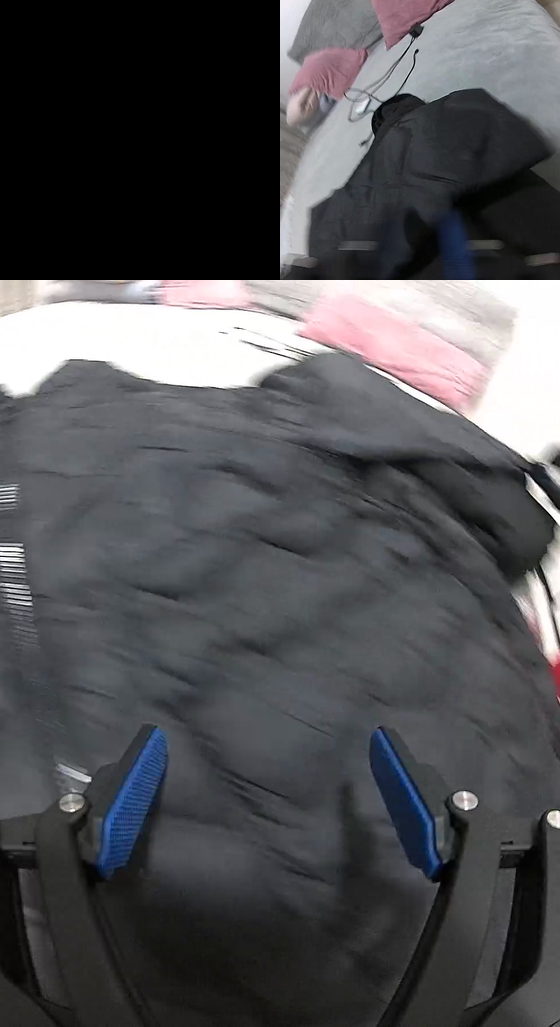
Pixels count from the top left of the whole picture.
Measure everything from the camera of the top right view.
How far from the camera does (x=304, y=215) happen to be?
664 millimetres

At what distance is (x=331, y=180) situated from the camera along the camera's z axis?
0.60 metres

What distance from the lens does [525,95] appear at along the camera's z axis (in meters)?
0.23

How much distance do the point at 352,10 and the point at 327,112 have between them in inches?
27.77

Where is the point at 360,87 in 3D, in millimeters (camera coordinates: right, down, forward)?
(-280, -251, 911)

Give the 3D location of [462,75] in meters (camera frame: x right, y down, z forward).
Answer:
(0.078, -0.117, 0.351)

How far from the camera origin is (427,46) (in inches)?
22.32

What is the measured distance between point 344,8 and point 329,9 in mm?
123

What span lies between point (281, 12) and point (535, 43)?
5.908 ft

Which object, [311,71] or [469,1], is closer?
[469,1]

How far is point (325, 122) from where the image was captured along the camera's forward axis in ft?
3.85

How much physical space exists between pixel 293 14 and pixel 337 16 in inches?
19.68

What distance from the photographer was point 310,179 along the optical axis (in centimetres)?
82.2

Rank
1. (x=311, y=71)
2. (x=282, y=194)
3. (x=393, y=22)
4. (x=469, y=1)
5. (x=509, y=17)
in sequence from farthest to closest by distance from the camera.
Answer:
(x=282, y=194)
(x=311, y=71)
(x=393, y=22)
(x=469, y=1)
(x=509, y=17)

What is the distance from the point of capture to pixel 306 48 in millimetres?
1315

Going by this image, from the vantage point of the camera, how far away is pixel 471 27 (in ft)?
1.42

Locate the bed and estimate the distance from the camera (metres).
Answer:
[503, 55], 0.295 metres

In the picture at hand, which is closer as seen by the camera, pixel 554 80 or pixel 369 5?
pixel 554 80
